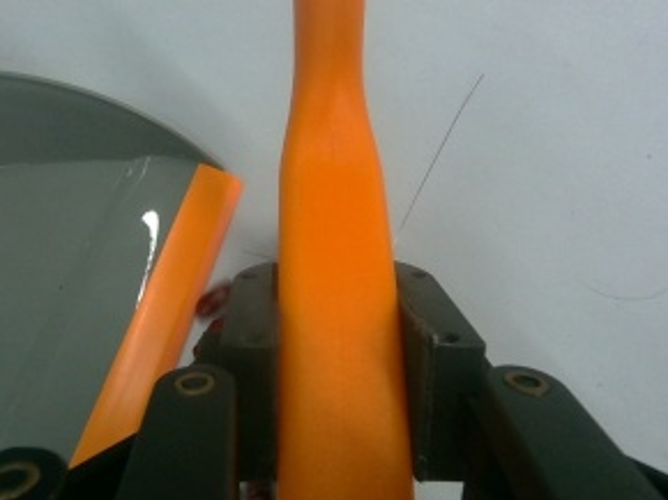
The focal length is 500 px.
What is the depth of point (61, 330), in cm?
15.9
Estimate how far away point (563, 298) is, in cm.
16.7
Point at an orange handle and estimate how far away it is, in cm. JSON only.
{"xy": [344, 450], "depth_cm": 7.8}
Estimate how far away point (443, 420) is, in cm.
7.7
